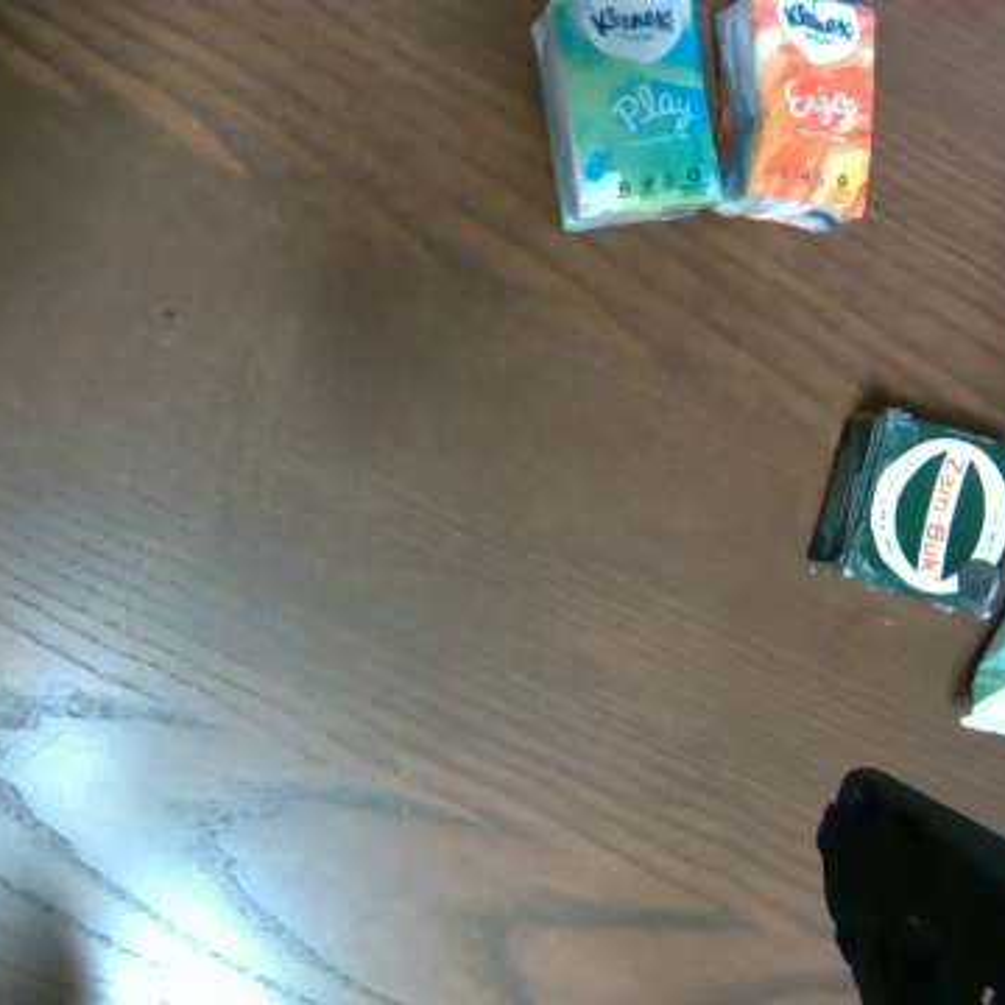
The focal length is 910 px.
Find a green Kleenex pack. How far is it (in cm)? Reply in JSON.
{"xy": [623, 54], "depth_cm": 29.9}
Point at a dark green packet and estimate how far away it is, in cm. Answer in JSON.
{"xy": [919, 515], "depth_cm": 32.4}
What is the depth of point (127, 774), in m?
0.319
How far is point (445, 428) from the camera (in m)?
0.327
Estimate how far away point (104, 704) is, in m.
0.317
